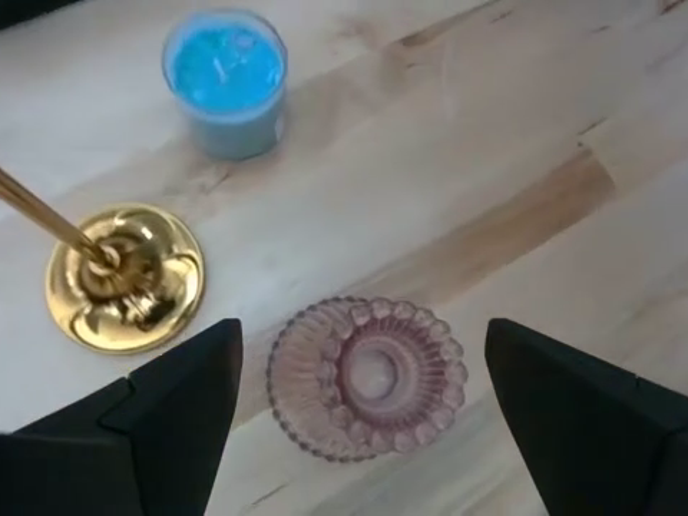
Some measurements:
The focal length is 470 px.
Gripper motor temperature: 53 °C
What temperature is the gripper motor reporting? 53 °C
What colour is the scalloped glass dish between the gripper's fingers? Pinkish purple
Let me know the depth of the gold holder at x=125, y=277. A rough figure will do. I'd say 19 centimeters.
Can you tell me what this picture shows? A gripper with two black fingers hovers over a wooden surface holding a scalloped glass dish, a shiny gold metal stand and a candle in a glass cup.
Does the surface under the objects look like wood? Yes, it has a visible wood grain.
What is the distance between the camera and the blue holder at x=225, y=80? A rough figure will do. 19 centimeters or so.
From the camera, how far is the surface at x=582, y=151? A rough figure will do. It's about 25 centimeters away.
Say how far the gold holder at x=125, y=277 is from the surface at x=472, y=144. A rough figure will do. Around 18 centimeters.
